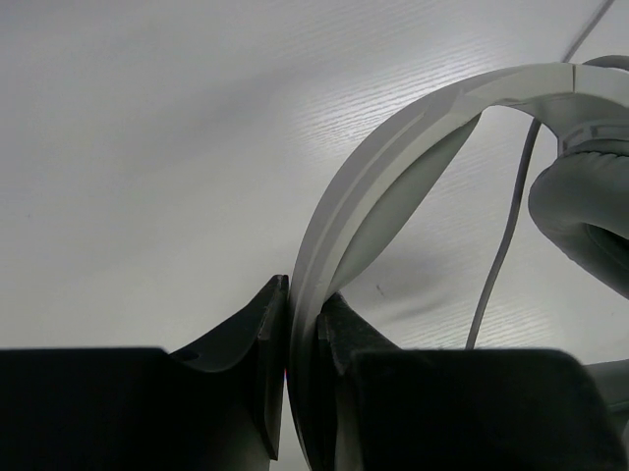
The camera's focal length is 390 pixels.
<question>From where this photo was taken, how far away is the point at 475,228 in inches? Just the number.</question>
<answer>13.5</answer>
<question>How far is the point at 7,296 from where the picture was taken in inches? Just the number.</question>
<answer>13.4</answer>
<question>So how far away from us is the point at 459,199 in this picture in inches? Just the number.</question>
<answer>13.5</answer>
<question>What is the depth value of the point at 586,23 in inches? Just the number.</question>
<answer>13.5</answer>
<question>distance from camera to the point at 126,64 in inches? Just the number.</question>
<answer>13.4</answer>
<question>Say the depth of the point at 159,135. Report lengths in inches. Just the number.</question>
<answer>13.4</answer>
